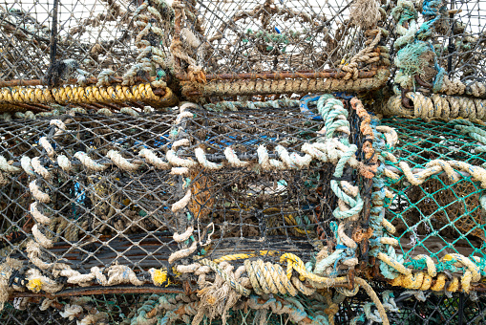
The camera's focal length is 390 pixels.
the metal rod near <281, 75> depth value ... 78.9 cm
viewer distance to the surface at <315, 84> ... 79.5 cm
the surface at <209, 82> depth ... 79.8 cm
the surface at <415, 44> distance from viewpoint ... 74.7 cm
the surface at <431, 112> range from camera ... 76.8 cm
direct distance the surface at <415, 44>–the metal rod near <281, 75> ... 26.1 cm
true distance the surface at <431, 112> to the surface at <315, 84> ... 23.1 cm
